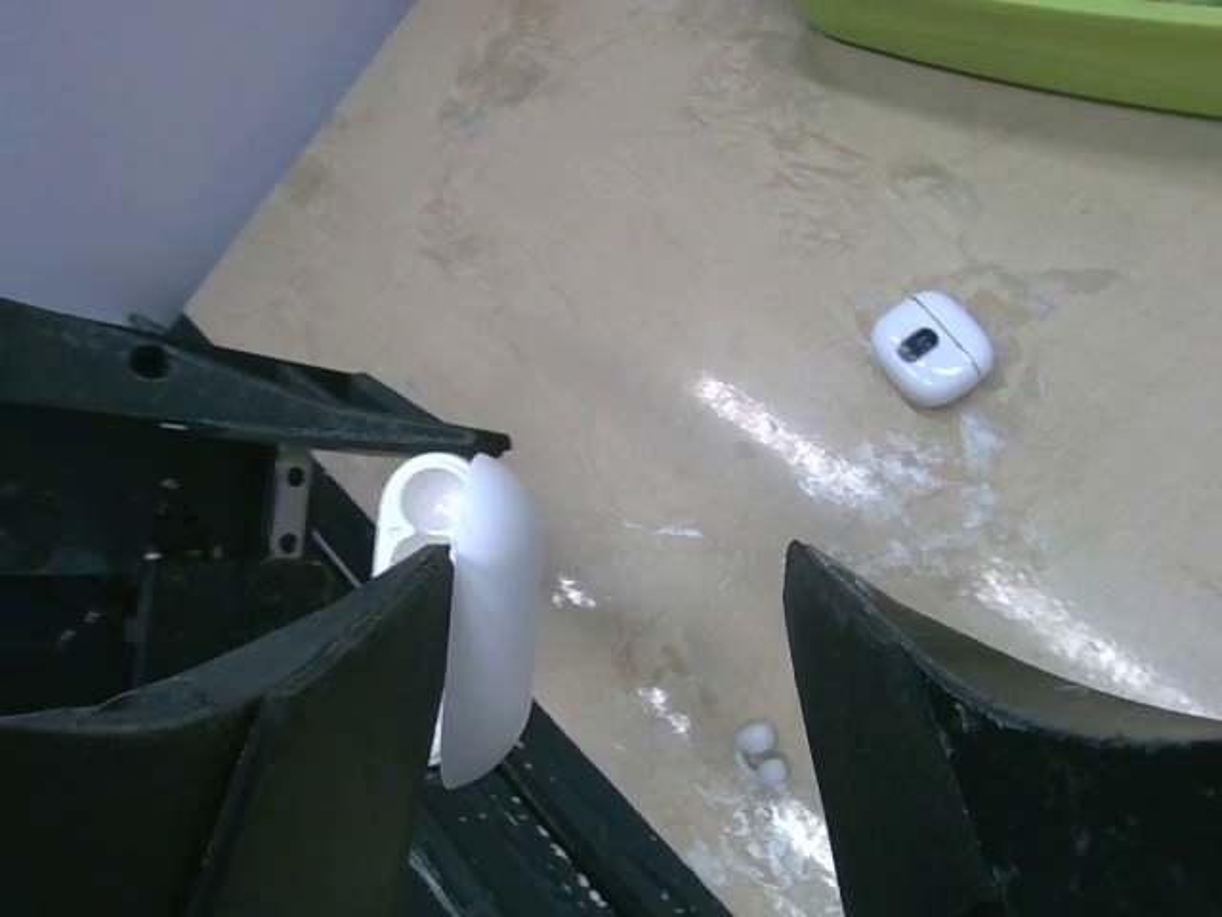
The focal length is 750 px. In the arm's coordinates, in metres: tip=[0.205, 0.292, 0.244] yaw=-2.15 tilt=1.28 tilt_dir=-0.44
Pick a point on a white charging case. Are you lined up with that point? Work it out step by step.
White charging case: pixel (930, 348)
Spot straight below the gripper: (824, 675)
Offset right in the picture ≈ 0.066 m
Offset up in the picture ≈ 0.140 m
Picture right, in the arm's axes = (cos(yaw), sin(yaw)) = (cos(-2.15), sin(-2.15)) = (-0.547, -0.837)
Picture up, in the arm's axes = (-sin(yaw), cos(yaw)) = (0.837, -0.547)
Move = offset right * picture right + offset up * picture up = 0.066 * (-0.547, -0.837) + 0.140 * (0.837, -0.547) = (0.081, -0.132) m
Goal = tip + move = (0.205, 0.292) + (0.081, -0.132) = (0.286, 0.160) m
Length of the move = sqrt(0.081^2 + (-0.132)^2) = 0.155 m
Lined up (within 0.02 m)? 0.155 >= 0.02, so no
